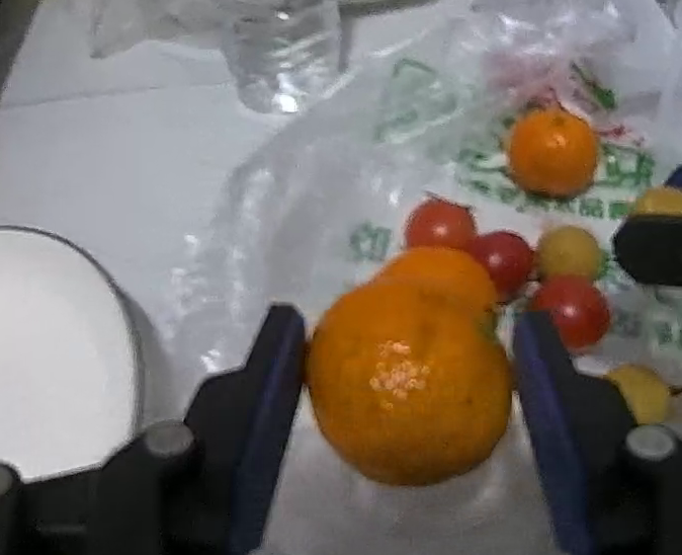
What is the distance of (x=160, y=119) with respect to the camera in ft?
1.11

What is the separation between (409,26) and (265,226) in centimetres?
24.3

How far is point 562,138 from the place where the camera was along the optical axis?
0.24 metres

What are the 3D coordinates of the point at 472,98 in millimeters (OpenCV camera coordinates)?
(61, -83, 276)

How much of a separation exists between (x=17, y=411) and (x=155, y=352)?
6.1 cm

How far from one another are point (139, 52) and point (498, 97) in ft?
0.85

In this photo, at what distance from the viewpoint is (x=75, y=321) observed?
8.84 inches

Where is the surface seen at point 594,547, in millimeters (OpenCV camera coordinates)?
(30, 35, 68)

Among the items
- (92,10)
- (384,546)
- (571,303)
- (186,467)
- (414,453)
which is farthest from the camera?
(92,10)

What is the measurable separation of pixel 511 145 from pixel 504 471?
0.467ft

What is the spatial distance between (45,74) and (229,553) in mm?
415

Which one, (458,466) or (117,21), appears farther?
(117,21)

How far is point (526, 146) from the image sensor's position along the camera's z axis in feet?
0.83

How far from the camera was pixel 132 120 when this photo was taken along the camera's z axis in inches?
13.45

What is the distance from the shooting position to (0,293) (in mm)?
236

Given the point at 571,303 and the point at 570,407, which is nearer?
the point at 570,407

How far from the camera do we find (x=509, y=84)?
26.6cm

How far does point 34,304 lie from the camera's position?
0.23 meters

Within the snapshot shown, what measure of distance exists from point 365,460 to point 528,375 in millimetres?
34

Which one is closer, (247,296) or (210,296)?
(247,296)

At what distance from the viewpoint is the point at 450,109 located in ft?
0.91

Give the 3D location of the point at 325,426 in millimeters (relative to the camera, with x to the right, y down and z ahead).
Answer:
(-3, 29, 119)

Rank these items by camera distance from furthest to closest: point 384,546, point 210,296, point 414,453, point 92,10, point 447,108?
point 92,10
point 447,108
point 210,296
point 384,546
point 414,453
